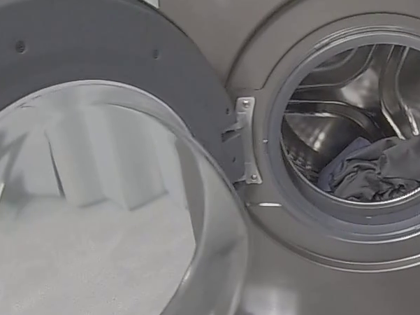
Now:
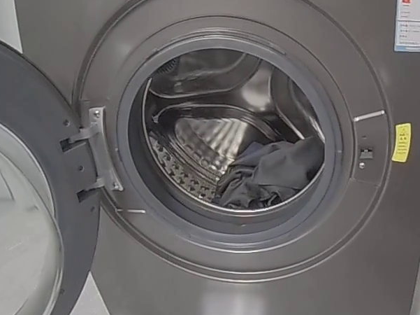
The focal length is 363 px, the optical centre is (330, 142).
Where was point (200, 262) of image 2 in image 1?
[328, 254]
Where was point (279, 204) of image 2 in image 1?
[403, 195]
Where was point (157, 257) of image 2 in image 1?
[287, 251]
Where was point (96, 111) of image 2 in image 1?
[246, 101]
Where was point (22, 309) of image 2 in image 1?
[169, 314]
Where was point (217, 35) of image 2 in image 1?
[392, 31]
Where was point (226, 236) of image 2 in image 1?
[356, 227]
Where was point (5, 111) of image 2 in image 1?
[177, 95]
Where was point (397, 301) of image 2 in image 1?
out of view
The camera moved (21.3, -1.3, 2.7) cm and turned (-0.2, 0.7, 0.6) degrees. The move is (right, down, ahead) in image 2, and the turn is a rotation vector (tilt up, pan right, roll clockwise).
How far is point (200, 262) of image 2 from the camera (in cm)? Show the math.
Match in image 1: (328, 254)
Lens distortion: too large to triangulate
Estimated depth: about 56.8 cm
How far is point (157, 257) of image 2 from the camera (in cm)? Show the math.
Match in image 1: (287, 251)
Lens distortion: too large to triangulate
Estimated depth: about 55.9 cm
